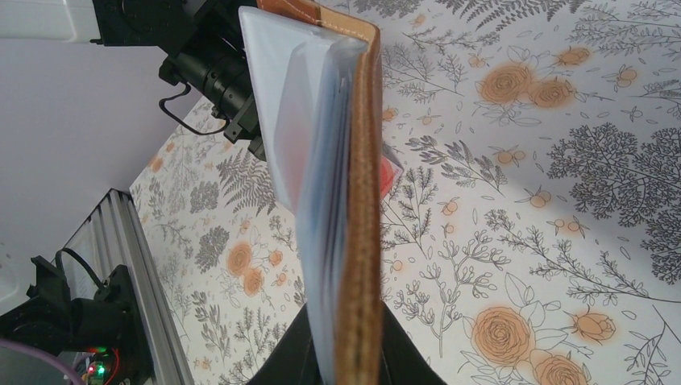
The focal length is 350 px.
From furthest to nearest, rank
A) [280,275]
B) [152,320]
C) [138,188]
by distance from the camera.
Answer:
[138,188], [152,320], [280,275]

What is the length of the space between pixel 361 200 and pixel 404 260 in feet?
0.80

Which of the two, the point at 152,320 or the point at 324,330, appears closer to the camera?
the point at 324,330

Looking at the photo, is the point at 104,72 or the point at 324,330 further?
the point at 104,72

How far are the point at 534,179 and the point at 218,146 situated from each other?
439 millimetres

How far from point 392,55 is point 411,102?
0.08m

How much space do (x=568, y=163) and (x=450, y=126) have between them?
107 millimetres

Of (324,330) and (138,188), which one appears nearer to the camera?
(324,330)

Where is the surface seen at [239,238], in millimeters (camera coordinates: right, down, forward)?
(-125, 57, 427)

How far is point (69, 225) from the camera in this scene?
664 millimetres

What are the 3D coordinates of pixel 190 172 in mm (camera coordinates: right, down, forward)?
(-238, -31, 549)

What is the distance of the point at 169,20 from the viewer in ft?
0.95

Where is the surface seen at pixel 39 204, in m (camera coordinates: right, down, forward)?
(-0.539, 0.021, 0.614)

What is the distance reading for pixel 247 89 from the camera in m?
0.33

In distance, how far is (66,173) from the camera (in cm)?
61.3

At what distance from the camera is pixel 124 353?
17.01 inches

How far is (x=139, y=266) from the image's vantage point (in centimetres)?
51.9

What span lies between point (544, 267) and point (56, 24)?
0.40 m

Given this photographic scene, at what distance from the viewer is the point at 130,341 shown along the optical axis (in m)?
0.44

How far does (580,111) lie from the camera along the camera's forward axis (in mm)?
274

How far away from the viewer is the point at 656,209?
0.737 ft

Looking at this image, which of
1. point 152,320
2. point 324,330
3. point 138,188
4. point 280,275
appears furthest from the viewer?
point 138,188

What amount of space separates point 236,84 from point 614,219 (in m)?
0.32
